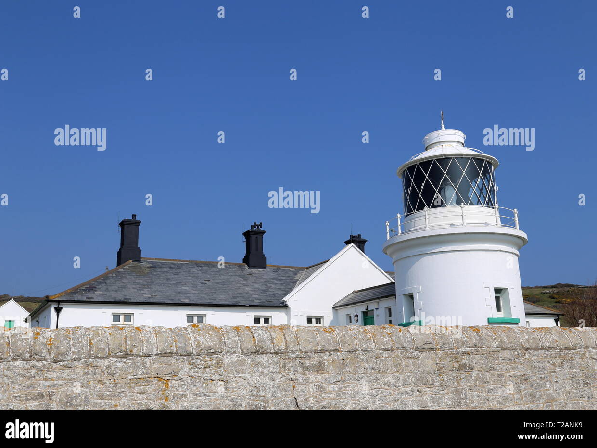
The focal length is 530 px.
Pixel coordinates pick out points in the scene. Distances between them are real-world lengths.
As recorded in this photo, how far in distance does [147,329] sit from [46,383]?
1.04 metres

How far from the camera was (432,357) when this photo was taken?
644cm

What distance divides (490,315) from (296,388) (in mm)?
10621

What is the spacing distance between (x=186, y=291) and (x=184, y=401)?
20732 millimetres

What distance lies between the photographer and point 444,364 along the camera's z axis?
21.2 ft

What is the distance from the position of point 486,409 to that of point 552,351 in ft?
4.67

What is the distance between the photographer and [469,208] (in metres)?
16.0

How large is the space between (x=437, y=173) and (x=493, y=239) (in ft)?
8.71

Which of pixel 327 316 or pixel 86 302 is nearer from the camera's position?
pixel 86 302

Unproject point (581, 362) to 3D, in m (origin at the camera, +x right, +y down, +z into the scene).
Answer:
(3.82, 1.87, 7.25)

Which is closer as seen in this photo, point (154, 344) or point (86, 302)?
point (154, 344)

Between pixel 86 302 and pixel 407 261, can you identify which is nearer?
pixel 407 261

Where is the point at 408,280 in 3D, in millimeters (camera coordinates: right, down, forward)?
(3348, 1713, 16252)

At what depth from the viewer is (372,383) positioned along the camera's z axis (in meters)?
6.10

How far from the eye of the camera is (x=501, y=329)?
7.08 metres

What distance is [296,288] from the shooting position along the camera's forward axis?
27.1 metres

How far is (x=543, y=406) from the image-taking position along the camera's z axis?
6.83 metres

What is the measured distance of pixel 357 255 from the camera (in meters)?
29.5

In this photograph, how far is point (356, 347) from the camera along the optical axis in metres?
6.15

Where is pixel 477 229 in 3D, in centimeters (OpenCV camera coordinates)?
(508, 17, 1519)

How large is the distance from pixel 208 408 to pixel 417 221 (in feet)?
39.6

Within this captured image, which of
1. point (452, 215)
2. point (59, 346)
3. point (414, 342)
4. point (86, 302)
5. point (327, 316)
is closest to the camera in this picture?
point (59, 346)

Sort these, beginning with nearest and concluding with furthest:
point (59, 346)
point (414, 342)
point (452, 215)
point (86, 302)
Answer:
point (59, 346), point (414, 342), point (452, 215), point (86, 302)
